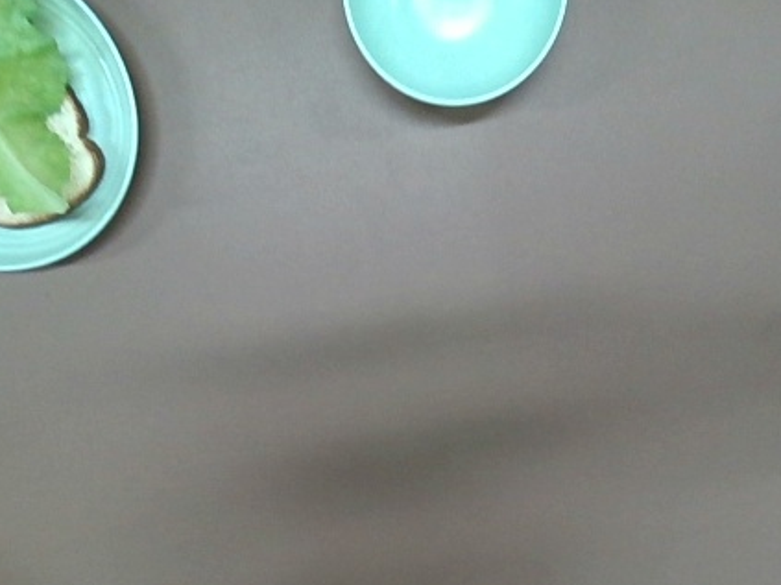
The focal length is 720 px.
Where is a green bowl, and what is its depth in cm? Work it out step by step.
Location: (456, 15)
Endpoints: (348, 20), (562, 20)
Size in pixels = 562 − 348 = 214 px
Real size ≈ 13.2 cm
Distance from the camera = focal length × real size ÷ size in pixels = 720 × 13.2 ÷ 214 = 44.4 cm
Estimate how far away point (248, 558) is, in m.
0.575
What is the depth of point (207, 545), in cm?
57.1
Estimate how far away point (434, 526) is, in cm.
57.4
